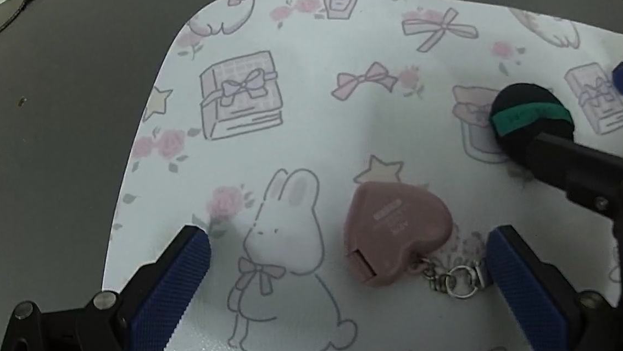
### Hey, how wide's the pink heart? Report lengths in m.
About 0.034 metres

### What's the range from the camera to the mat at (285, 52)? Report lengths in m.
About 0.155 metres

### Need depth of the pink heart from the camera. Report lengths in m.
About 0.098 metres

